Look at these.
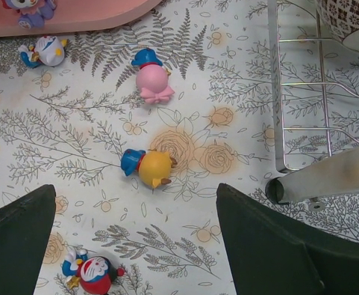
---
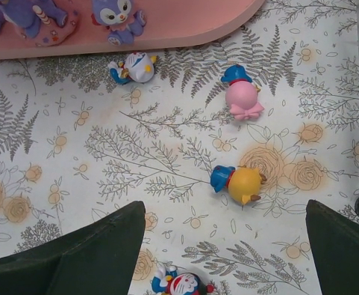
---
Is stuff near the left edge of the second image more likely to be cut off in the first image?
yes
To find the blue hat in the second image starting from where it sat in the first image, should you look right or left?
right
